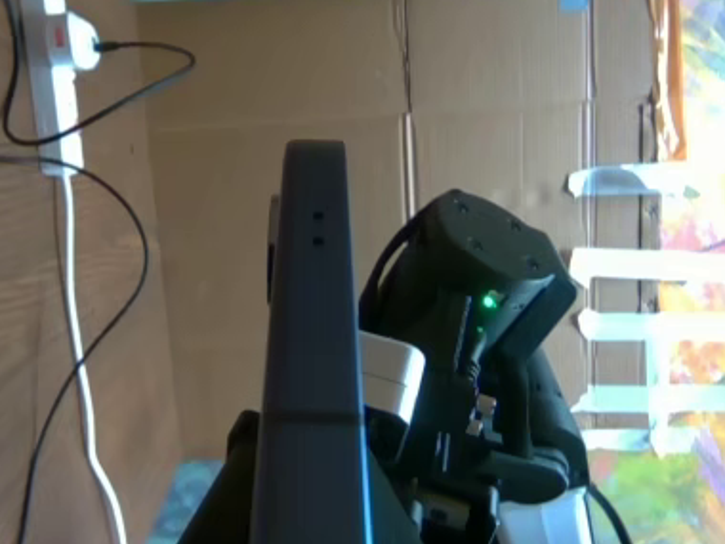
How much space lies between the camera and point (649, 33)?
1093mm

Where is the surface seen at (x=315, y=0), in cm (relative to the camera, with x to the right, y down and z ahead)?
(-8.0, -45.4, 102.5)

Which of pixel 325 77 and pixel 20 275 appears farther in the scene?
pixel 325 77

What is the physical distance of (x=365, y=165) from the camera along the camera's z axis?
1072 mm

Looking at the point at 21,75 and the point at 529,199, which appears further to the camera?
the point at 529,199

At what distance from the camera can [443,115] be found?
3.520 feet

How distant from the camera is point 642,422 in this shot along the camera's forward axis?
1.206 meters

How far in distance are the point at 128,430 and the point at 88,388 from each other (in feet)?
0.531

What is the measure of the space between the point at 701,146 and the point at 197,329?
0.932 m

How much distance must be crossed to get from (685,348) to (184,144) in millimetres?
967

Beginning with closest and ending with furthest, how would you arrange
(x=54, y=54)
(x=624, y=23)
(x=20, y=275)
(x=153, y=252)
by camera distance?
(x=20, y=275)
(x=54, y=54)
(x=153, y=252)
(x=624, y=23)

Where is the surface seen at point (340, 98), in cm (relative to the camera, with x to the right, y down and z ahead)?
(-4.0, -29.5, 105.1)

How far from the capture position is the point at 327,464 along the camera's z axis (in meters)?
0.071

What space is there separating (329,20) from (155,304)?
0.556 metres

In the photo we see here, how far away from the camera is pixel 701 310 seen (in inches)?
46.66

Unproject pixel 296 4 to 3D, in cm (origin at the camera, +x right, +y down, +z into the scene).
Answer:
(-11.2, -44.9, 102.3)

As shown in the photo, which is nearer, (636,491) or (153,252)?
(153,252)

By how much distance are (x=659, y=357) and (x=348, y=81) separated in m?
0.746

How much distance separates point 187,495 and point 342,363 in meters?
1.171

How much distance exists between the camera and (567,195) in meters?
1.120

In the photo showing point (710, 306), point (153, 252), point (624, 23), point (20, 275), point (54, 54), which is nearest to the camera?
point (20, 275)

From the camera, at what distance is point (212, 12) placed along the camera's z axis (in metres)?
1.015

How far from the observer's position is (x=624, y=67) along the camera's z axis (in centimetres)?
109.7
